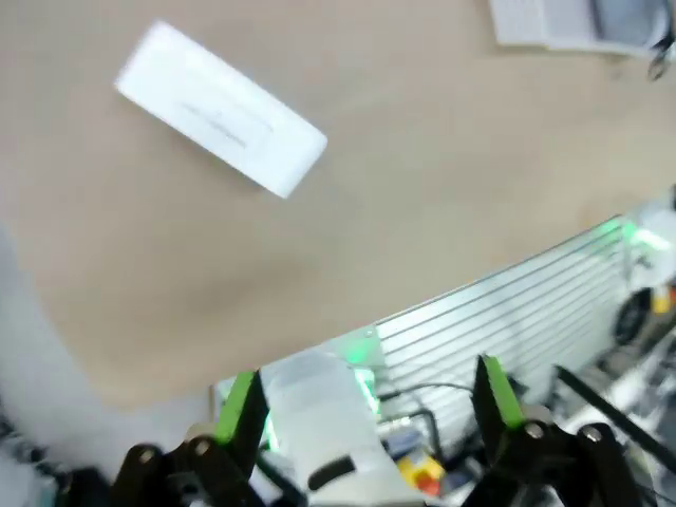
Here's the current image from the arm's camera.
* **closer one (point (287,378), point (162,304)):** point (162,304)
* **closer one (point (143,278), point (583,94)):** point (143,278)
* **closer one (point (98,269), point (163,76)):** point (163,76)
